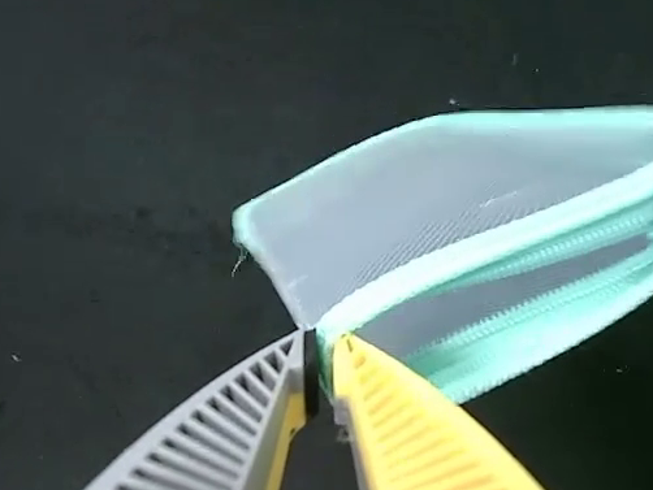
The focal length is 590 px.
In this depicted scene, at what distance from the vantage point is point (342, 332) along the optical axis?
132 millimetres

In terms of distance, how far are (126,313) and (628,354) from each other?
0.256 m

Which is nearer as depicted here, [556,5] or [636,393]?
[636,393]

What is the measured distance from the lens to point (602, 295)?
0.498 feet

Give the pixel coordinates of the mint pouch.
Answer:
[459, 203]

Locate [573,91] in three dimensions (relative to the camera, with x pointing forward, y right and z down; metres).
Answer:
(0.345, 0.144, -0.090)

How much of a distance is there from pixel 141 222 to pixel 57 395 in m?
0.099

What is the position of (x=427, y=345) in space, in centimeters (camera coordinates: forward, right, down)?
(15.0, 2.6, 2.6)

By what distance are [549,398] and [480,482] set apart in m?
0.220

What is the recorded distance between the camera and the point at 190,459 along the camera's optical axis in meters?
0.090

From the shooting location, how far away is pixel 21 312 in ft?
1.045

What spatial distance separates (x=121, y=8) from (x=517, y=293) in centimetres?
34.1

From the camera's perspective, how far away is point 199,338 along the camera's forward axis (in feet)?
1.003

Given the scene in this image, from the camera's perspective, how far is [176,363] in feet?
0.991

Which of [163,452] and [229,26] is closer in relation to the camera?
[163,452]

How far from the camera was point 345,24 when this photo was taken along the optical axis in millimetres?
373

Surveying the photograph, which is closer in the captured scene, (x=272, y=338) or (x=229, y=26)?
(x=272, y=338)

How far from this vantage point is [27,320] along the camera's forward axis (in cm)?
31.7
